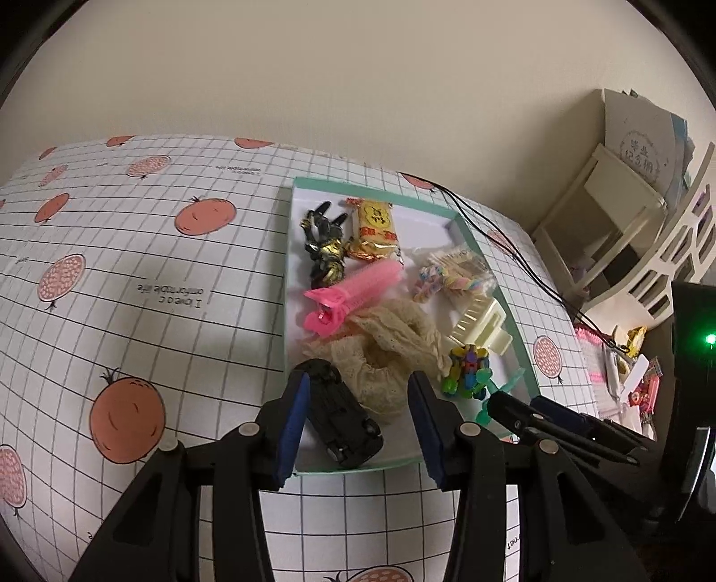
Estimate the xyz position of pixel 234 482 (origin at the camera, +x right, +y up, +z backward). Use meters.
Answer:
(-0.029, -0.042, -0.051)

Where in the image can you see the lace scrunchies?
(385, 353)

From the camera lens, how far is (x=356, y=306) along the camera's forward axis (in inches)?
8.24

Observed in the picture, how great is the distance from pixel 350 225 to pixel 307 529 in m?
0.293

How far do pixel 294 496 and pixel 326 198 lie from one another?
0.304 metres

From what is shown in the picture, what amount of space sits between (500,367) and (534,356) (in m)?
0.078

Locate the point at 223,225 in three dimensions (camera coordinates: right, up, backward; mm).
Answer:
(-138, 86, -253)

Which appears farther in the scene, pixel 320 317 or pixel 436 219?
pixel 436 219

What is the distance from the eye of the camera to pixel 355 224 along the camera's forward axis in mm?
283

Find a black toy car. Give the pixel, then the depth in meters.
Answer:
[342,413], 0.160 meters

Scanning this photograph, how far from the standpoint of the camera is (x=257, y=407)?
0.171 m

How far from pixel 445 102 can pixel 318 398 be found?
1.640 feet

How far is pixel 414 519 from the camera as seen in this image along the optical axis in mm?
153

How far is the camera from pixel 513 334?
256mm

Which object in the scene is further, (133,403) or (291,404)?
(133,403)

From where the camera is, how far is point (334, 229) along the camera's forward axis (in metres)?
0.247

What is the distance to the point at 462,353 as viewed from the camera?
21.3cm

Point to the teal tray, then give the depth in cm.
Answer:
(288, 268), 24.2 cm

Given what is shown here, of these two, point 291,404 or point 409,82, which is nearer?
point 291,404

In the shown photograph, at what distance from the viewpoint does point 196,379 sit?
16.6cm
